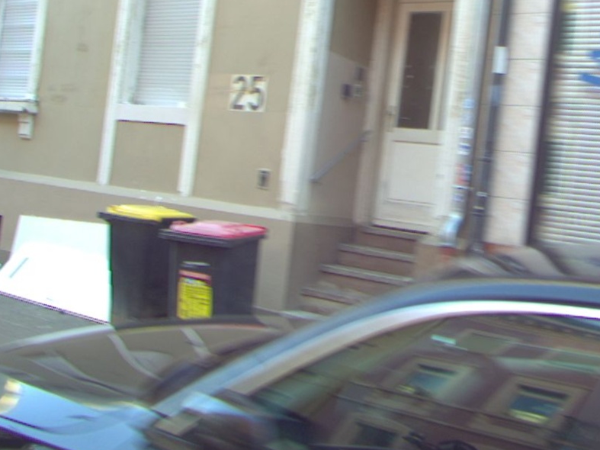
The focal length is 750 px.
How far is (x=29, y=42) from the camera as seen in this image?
9189 mm

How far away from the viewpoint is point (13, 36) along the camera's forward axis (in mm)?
9414

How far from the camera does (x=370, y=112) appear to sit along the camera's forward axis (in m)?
7.16

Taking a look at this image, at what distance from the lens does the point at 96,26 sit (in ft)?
27.0

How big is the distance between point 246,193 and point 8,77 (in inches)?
163

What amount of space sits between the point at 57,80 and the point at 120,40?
1.05 meters

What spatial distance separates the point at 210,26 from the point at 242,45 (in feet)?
1.51

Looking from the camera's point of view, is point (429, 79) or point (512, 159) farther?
point (429, 79)

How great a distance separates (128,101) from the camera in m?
7.98

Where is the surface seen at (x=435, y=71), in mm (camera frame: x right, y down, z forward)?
(1484, -1609, 8068)

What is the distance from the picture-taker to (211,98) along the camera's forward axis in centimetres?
716

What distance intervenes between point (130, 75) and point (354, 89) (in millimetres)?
2465

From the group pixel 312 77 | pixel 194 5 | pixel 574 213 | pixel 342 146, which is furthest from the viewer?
pixel 194 5

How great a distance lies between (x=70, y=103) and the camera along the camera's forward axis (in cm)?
842

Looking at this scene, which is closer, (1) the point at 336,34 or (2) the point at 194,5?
(1) the point at 336,34

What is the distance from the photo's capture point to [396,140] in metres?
7.25

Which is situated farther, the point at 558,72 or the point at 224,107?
the point at 224,107

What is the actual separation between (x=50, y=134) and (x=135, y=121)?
133 cm

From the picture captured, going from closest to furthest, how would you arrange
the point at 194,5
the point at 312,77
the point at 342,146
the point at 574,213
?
the point at 574,213
the point at 312,77
the point at 342,146
the point at 194,5

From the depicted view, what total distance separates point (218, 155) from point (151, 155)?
0.88 m

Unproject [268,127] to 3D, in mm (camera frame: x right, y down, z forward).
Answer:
(-260, -830, 6727)

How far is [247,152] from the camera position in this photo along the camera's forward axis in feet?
22.5

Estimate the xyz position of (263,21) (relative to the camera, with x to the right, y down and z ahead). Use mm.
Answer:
(-313, -1755, 6821)
